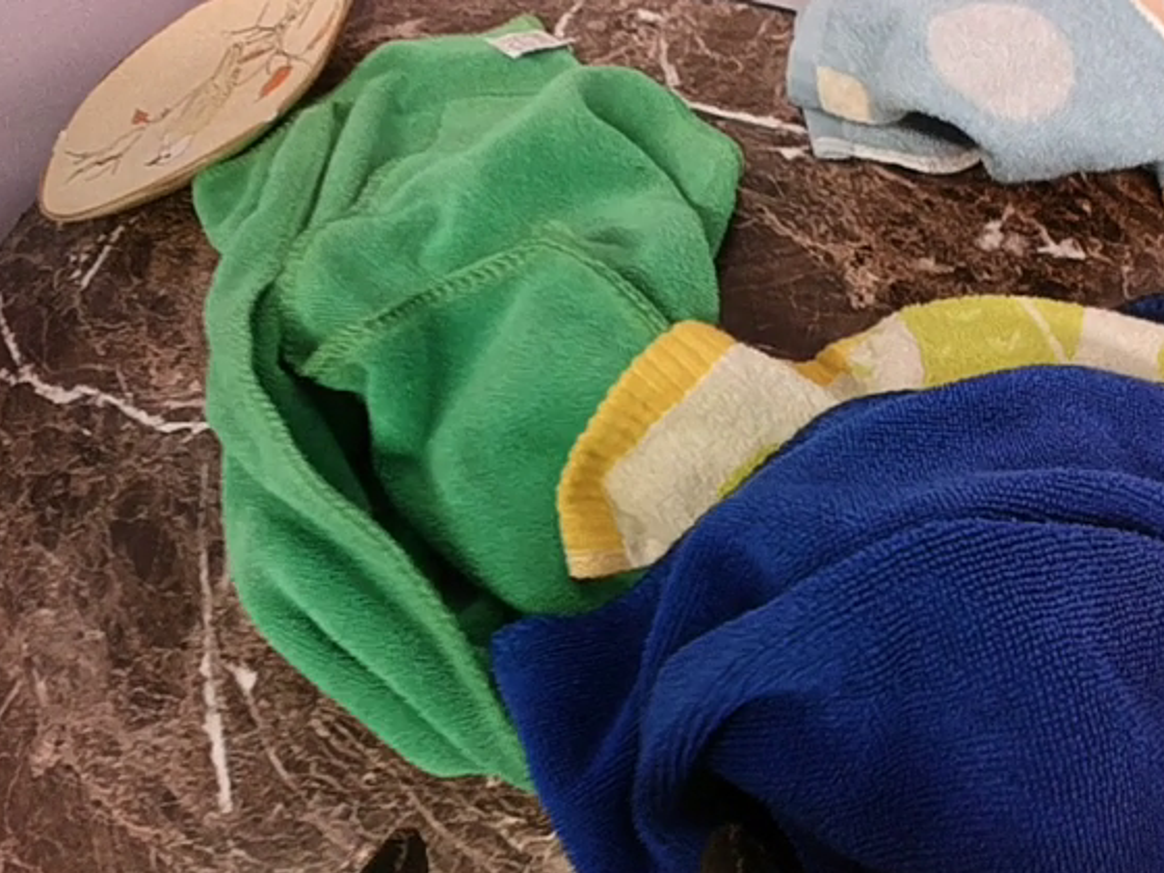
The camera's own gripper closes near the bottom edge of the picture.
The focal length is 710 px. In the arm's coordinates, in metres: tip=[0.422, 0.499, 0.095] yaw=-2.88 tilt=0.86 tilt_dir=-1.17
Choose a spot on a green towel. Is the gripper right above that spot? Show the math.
Green towel: at (470, 233)
Spot straight below the gripper: (598, 842)
Offset right in the picture ≈ -0.036 m
Offset up in the picture ≈ 0.163 m
Picture right, in the arm's axes = (cos(yaw), sin(yaw)) = (cos(-2.88), sin(-2.88)) = (-0.966, -0.259)
Picture up, in the arm's axes = (-sin(yaw), cos(yaw)) = (0.259, -0.966)
Move = offset right × picture right + offset up × picture up = -0.036 × (-0.966, -0.259) + 0.163 × (0.259, -0.966) = (0.077, -0.148) m
New position = tip + move = (0.422, 0.499) + (0.077, -0.148) = (0.499, 0.351) m
Distance to move = √(0.077² + (-0.148)²) = 0.167 m
Lined up (within 0.02 m)? 0.167 ≥ 0.02, so no
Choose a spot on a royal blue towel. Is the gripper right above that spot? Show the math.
Royal blue towel: at (946, 653)
Spot straight below the gripper: (598, 842)
Offset right in the picture ≈ 0.051 m
Offset up in the picture ≈ 0.024 m
Picture right, in the arm's axes = (cos(yaw), sin(yaw)) = (cos(-2.88), sin(-2.88)) = (-0.966, -0.259)
Picture up, in the arm's axes = (-sin(yaw), cos(yaw)) = (0.259, -0.966)
Move = offset right × picture right + offset up × picture up = 0.051 × (-0.966, -0.259) + 0.024 × (0.259, -0.966) = (-0.043, -0.036) m
New position = tip + move = (0.422, 0.499) + (-0.043, -0.036) = (0.379, 0.463) m
Distance to move = √((-0.043)² + (-0.036)²) = 0.056 m
Lined up (within 0.02 m)? 0.056 ≥ 0.02, so no
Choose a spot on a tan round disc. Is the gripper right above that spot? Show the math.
Tan round disc: at (213, 82)
Spot straight below the gripper: (598, 842)
Offset right in the picture ≈ -0.203 m
Offset up in the picture ≈ 0.342 m
Picture right, in the arm's axes = (cos(yaw), sin(yaw)) = (cos(-2.88), sin(-2.88)) = (-0.966, -0.259)
Picture up, in the arm's axes = (-sin(yaw), cos(yaw)) = (0.259, -0.966)
Move = offset right × picture right + offset up × picture up = -0.203 × (-0.966, -0.259) + 0.342 × (0.259, -0.966) = (0.285, -0.278) m
New position = tip + move = (0.422, 0.499) + (0.285, -0.278) = (0.707, 0.221) m
Distance to move = √(0.285² + (-0.278)²) = 0.398 m
Lined up (within 0.02 m)? 0.398 ≥ 0.02, so no
